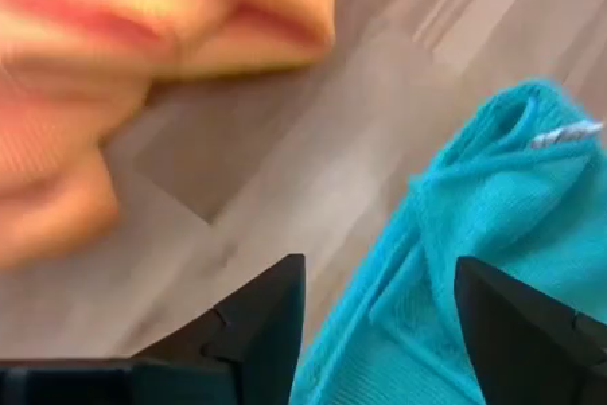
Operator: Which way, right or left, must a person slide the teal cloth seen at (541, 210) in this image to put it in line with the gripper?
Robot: left
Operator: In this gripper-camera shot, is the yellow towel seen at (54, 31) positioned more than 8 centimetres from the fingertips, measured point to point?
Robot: Yes
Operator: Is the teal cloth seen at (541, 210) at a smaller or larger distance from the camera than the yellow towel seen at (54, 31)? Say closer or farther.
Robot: farther
